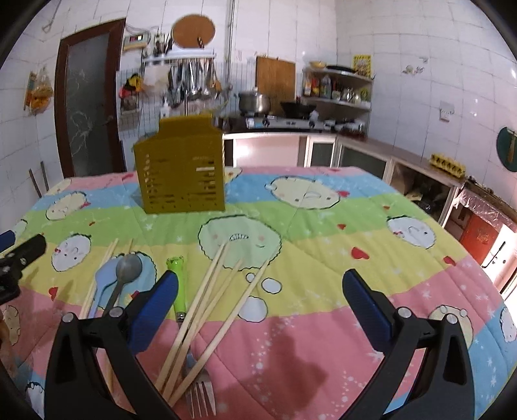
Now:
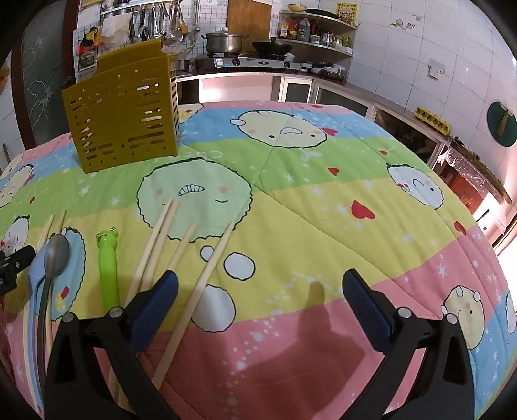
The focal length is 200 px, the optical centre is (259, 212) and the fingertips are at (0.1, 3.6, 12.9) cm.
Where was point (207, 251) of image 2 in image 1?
[250, 276]
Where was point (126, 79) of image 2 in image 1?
[187, 147]
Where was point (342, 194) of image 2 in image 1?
[346, 243]
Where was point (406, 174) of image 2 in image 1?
[403, 223]
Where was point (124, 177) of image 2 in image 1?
[184, 222]
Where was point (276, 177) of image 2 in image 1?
[298, 231]
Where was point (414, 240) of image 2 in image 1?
[402, 273]
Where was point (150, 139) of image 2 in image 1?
[205, 196]
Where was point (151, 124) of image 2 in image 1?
[206, 185]
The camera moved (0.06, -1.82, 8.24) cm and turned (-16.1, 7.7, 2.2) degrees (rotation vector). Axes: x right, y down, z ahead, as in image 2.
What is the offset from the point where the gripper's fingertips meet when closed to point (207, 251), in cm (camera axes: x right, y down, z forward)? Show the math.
Same point in image 1: (250, 276)
Lens distortion: small
Without the rotation = (250, 276) rotated by (16.1, -7.7, -2.2) degrees = (225, 219)
Parallax in y = 219 - 251 = -32 px
Pixels from centre = 219 - 212 = 7 px
Depth = (focal length * move down - pixels from centre * move ahead) / parallax = (200 * (-1.82) - 7 * 8.24) / (-32) = (-364 - 57.68) / (-32) = -421.68 / (-32) = 13.2 cm
Right of the camera: about -3.6 cm
Down from the camera: about 2.7 cm
Offset = (right, down, depth) - fingertips = (-3.6, 2.7, 13.2) - (0.1, 3.6, 12.9) = (-3.7, -0.9, 0.3) cm
Between the fingers? maybe
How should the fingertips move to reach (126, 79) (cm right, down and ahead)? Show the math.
Same point in image 1: (187, 147)
Lens distortion: too large to triangulate
Depth: about 14.7 cm
Right of the camera: about -14.9 cm
Down from the camera: about -14.8 cm
Offset = (right, down, depth) - fingertips = (-14.9, -14.8, 14.7) - (0.1, 3.6, 12.9) = (-15.0, -18.4, 1.8) cm
Between the fingers? no
